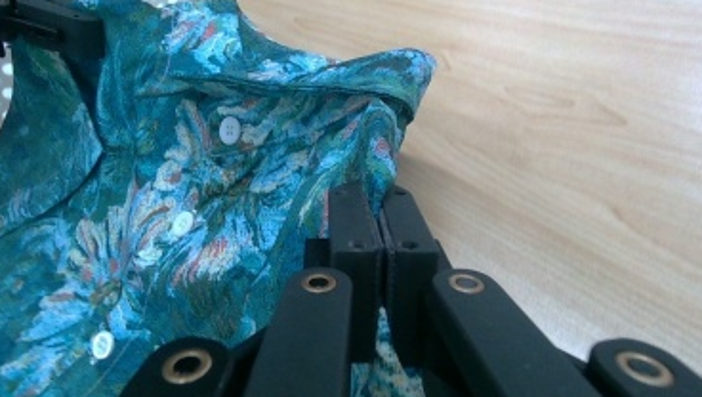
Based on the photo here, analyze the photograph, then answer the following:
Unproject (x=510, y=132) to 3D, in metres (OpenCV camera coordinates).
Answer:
(0.082, -0.034, 0.218)

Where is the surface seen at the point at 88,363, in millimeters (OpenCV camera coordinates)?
(-123, 78, 188)

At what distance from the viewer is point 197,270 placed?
18.2cm

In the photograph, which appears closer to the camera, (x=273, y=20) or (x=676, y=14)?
(x=676, y=14)

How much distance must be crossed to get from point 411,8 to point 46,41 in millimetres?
239

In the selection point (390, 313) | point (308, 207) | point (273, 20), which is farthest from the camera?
point (273, 20)

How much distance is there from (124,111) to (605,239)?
25.2 cm

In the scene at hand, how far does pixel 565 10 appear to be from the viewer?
26.5 cm

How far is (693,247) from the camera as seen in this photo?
0.539 ft

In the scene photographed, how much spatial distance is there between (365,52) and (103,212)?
7.85 inches

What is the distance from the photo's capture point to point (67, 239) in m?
0.239

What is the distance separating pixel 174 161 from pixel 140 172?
2.7cm

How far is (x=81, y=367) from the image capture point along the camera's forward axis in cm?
18.7

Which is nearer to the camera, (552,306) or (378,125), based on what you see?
(378,125)

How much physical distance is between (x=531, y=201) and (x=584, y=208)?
0.84 inches

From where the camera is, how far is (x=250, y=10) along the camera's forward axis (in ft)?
1.235

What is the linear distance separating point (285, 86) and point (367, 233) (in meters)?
0.116

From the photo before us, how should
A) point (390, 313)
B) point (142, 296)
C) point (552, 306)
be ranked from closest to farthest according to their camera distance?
point (390, 313) < point (552, 306) < point (142, 296)

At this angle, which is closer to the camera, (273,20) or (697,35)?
(697,35)

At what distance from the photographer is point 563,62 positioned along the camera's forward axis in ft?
0.786

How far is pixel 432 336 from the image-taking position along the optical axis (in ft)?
0.242

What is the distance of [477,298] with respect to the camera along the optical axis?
0.225 ft

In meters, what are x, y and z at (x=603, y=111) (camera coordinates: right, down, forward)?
(0.126, -0.044, 0.212)
